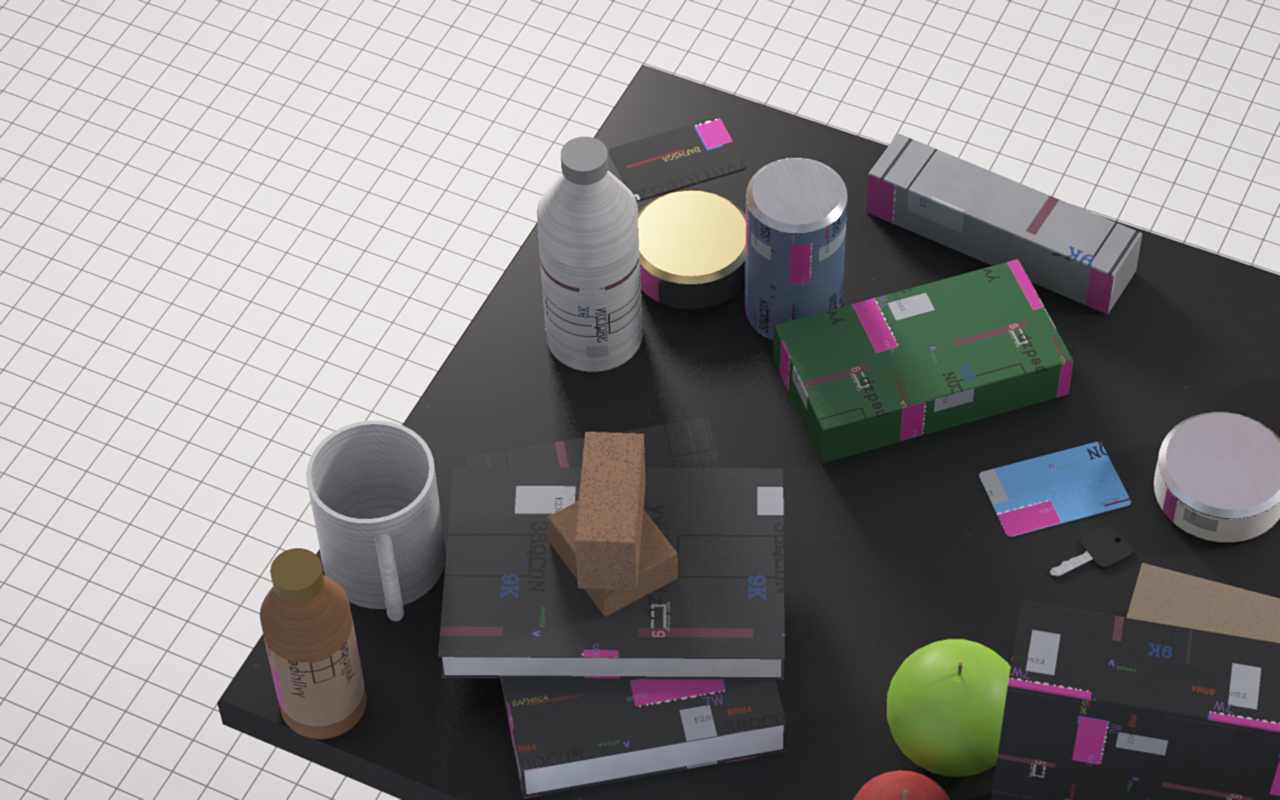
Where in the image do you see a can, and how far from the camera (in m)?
[794,242], 1.868 m

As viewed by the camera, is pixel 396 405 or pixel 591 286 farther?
pixel 396 405

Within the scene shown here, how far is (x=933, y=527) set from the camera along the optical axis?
1.860 m

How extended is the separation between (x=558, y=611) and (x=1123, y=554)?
369 mm

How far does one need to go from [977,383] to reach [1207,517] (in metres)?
0.173

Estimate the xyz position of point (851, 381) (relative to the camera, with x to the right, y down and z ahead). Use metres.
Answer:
(0.139, -0.012, 1.887)

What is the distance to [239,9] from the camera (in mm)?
3224

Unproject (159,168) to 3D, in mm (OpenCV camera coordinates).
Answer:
(-513, -247, 3079)

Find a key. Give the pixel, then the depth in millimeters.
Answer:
(1098,550), 1842 millimeters

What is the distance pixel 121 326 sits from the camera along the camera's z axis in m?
2.945

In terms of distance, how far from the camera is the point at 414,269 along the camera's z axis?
9.786 feet

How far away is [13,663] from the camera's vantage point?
2.696 metres

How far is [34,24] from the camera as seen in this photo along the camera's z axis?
3217 mm

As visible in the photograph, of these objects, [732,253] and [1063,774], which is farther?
[732,253]

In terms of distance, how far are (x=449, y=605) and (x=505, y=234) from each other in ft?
4.205

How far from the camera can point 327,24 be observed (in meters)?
3.206

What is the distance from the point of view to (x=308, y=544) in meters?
2.772

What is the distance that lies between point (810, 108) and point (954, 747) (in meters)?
1.506

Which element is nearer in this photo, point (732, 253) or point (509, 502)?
point (509, 502)
